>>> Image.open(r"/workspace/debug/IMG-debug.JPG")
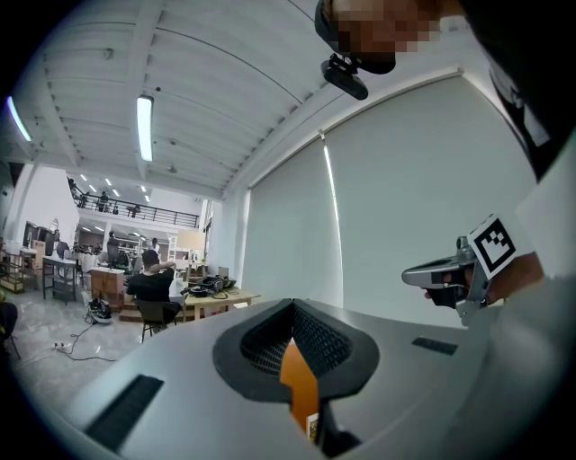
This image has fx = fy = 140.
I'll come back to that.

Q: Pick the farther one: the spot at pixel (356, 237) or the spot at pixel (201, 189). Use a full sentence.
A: Given the spot at pixel (356, 237) and the spot at pixel (201, 189), the farther one from the lens is the spot at pixel (201, 189).
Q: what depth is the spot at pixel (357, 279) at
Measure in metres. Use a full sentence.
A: The depth of the spot at pixel (357, 279) is 0.95 metres.
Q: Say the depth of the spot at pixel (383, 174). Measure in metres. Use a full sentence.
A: The distance between the camera and the spot at pixel (383, 174) comes out to 0.89 metres.
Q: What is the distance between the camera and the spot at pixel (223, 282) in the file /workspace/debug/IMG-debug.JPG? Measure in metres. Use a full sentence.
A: In camera coordinates, the spot at pixel (223, 282) in the file /workspace/debug/IMG-debug.JPG has a depth of 1.56 metres.
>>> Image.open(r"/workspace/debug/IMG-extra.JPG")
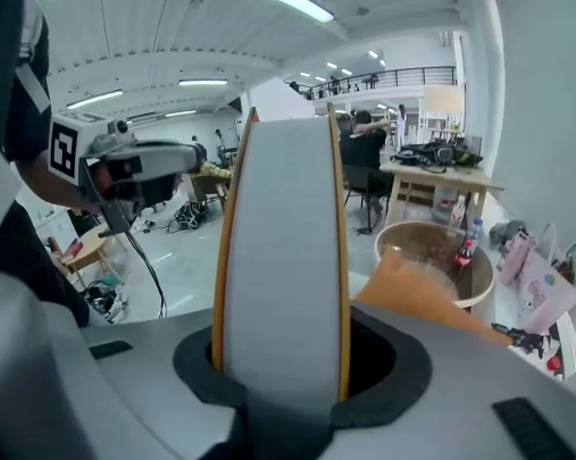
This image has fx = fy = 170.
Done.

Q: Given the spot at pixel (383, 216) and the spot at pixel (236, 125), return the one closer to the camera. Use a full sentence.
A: Of the spot at pixel (383, 216) and the spot at pixel (236, 125), the camera is closer to the spot at pixel (383, 216).
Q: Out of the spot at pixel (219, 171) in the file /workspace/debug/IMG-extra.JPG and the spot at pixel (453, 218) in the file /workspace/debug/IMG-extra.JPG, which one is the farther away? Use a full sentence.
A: Between the spot at pixel (219, 171) in the file /workspace/debug/IMG-extra.JPG and the spot at pixel (453, 218) in the file /workspace/debug/IMG-extra.JPG, the one lying at greater depth is the spot at pixel (219, 171) in the file /workspace/debug/IMG-extra.JPG.
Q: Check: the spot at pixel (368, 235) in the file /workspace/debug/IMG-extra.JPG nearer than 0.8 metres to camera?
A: No
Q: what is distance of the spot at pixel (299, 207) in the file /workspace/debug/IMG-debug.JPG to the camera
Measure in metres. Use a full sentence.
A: Looking through the camera, the spot at pixel (299, 207) in the file /workspace/debug/IMG-debug.JPG is about 1.51 metres away.
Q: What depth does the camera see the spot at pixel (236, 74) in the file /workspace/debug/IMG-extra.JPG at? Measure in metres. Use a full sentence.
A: From the lens, the spot at pixel (236, 74) in the file /workspace/debug/IMG-extra.JPG is about 3.42 metres away.
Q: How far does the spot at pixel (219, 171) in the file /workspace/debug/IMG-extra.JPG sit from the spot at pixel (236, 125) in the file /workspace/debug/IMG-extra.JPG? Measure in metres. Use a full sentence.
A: A string stretched from the spot at pixel (236, 125) in the file /workspace/debug/IMG-extra.JPG to the spot at pixel (219, 171) in the file /workspace/debug/IMG-extra.JPG would measure 5.22 metres.
